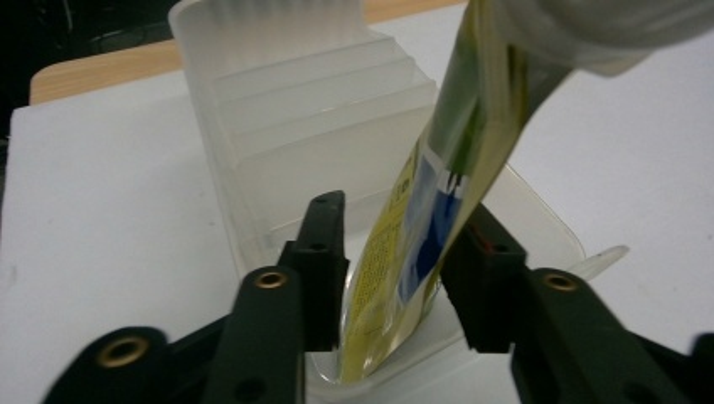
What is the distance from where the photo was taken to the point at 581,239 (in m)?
0.228

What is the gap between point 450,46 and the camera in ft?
1.170

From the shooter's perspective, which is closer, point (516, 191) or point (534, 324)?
point (534, 324)

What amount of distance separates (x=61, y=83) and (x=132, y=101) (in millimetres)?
106

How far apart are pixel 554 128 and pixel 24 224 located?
378 mm

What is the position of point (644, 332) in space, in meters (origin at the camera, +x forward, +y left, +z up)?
(0.194, -0.155, -0.071)

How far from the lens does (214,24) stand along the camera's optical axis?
223 mm

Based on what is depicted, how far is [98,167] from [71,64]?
0.606 feet

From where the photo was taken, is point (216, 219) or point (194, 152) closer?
point (216, 219)

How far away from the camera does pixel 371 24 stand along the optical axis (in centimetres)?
37.9

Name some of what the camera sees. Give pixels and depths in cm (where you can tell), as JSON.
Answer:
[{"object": "pouch", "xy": [436, 194]}, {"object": "ridged container", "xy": [293, 101], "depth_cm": 21.1}]

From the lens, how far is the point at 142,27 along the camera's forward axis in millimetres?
1523

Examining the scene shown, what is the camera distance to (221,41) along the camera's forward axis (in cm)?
23.0

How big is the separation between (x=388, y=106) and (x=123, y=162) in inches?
7.57

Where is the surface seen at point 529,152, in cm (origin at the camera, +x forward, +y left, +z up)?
(27.2, -13.1, 3.7)

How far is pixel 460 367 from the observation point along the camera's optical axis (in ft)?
0.594

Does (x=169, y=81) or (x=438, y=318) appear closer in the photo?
(x=438, y=318)

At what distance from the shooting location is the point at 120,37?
1.486 metres
